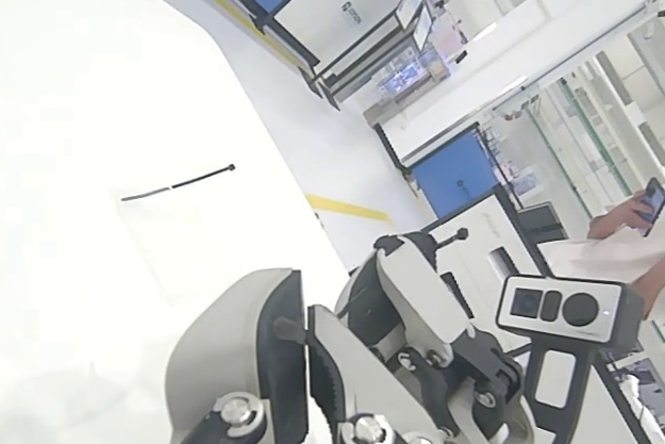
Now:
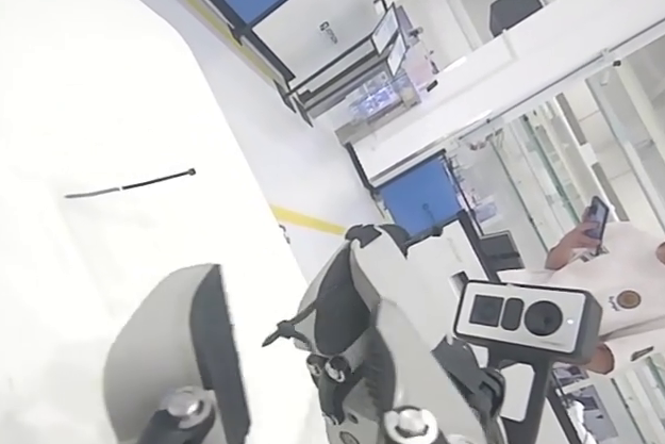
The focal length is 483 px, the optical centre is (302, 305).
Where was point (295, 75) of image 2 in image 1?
[319, 59]
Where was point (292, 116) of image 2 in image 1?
[318, 102]
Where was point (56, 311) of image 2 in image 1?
[120, 307]
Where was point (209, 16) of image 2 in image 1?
[231, 9]
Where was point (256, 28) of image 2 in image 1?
[278, 15]
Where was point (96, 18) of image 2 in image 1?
[130, 26]
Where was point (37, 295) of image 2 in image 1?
[102, 294]
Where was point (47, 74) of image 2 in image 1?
[92, 85]
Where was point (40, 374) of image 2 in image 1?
[112, 365]
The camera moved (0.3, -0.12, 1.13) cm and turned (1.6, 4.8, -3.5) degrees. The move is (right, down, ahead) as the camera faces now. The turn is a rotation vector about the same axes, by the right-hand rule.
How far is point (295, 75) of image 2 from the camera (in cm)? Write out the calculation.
Match in image 1: (319, 59)
Lens distortion: small
Corrected for the turn = (319, 59) rotated by (-1.6, -4.8, 3.5) degrees = (293, 76)
Disparity in x = 293 − 295 = -2 px, too small to triangulate
Depth by eye ≈ 382.4 cm
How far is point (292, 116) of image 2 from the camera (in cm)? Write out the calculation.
Match in image 1: (318, 102)
Lens distortion: small
Corrected for the turn = (318, 102) rotated by (-1.6, -4.8, 3.5) degrees = (289, 118)
Disparity in x = 289 − 292 = -3 px, too small to triangulate
Depth by eye ≈ 358.4 cm
